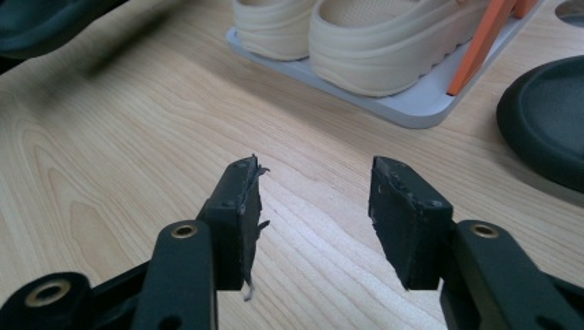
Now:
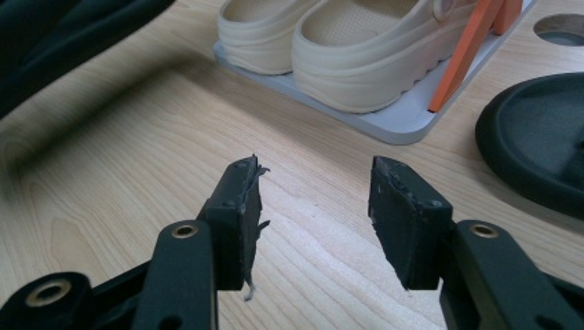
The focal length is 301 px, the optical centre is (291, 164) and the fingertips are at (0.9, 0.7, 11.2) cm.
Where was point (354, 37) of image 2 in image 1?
[371, 19]
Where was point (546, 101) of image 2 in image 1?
[570, 82]
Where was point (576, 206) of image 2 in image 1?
out of view
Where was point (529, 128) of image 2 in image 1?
[553, 110]
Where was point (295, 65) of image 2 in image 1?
[311, 48]
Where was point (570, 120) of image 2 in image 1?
out of view
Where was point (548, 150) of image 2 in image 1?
[574, 131]
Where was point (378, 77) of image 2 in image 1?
[396, 60]
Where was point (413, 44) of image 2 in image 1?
[433, 26]
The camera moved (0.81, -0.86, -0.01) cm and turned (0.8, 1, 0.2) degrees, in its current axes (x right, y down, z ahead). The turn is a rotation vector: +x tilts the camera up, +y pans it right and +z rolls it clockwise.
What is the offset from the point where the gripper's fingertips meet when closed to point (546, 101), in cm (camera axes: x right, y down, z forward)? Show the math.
Same point in image 1: (570, 82)
Lens distortion: small
Without the rotation = (570, 82) rotated by (-0.8, -1, -0.2) degrees = (559, 87)
Shift in y = 87 - 101 = -14 px
Pixels from centre = 87 - 164 = -77 px
Depth = (focal length * move down - pixels from centre * move ahead) / shift = (301 * (-0.86) - (-77) * (-0.01)) / (-14) = (-258.86 - 0.77) / (-14) = -259.63 / (-14) = 18.5 cm
Right of the camera: about 15.9 cm
Down from the camera: about -4.0 cm
Offset = (right, down, depth) - fingertips = (15.9, -4.0, 18.5) - (0.9, 0.7, 11.2) = (15.0, -4.7, 7.3) cm
Between the fingers? no
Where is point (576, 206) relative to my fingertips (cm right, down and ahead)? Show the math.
Same point in image 1: out of view, so can't triangulate
Depth: about 15.3 cm
Right of the camera: about 14.7 cm
Down from the camera: about 2.2 cm
Offset = (right, down, depth) - fingertips = (14.7, 2.2, 15.3) - (0.9, 0.7, 11.2) = (13.8, 1.5, 4.1) cm
Between the fingers? no
